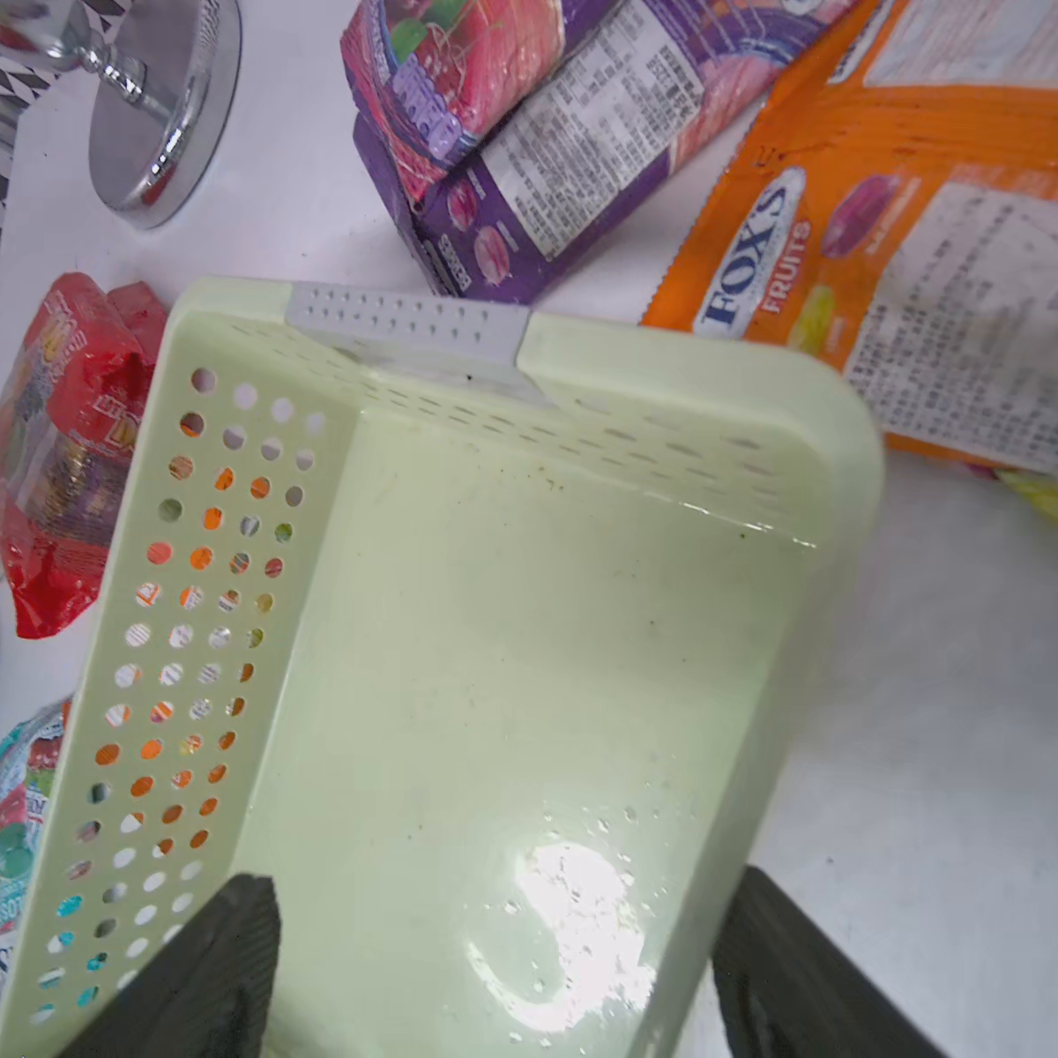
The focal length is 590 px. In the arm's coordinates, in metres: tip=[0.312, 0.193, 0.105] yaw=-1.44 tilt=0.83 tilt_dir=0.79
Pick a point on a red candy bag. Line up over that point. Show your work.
Red candy bag: at (72, 406)
Where the gripper would land: (638, 786)
Offset right in the image: about -0.269 m
Offset up in the image: about 0.152 m
Image right, in the arm's axes = (cos(yaw), sin(yaw)) = (cos(-1.44), sin(-1.44)) = (0.130, -0.991)
Image up, in the arm's axes = (-sin(yaw), cos(yaw)) = (0.991, 0.130)
Move = offset right * image right + offset up * image up = -0.269 * (0.130, -0.991) + 0.152 * (0.991, 0.130) = (0.116, 0.286) m
New position = tip + move = (0.312, 0.193) + (0.116, 0.286) = (0.428, 0.479) m
Distance to move = sqrt(0.116^2 + 0.286^2) = 0.309 m
Lined up already (within 0.02 m)? 0.309 >= 0.02, so no
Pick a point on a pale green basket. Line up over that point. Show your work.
Pale green basket: at (460, 696)
Where the gripper would land: (638, 786)
Offset right in the image: about -0.063 m
Offset up in the image: about 0.021 m
Image right, in the arm's axes = (cos(yaw), sin(yaw)) = (cos(-1.44), sin(-1.44)) = (0.130, -0.991)
Image up, in the arm's axes = (-sin(yaw), cos(yaw)) = (0.991, 0.130)
Move = offset right * image right + offset up * image up = -0.063 * (0.130, -0.991) + 0.021 * (0.991, 0.130) = (0.013, 0.065) m
New position = tip + move = (0.312, 0.193) + (0.013, 0.065) = (0.325, 0.258) m
Distance to move = sqrt(0.013^2 + 0.065^2) = 0.066 m
Lined up already (within 0.02 m)? 0.066 >= 0.02, so no
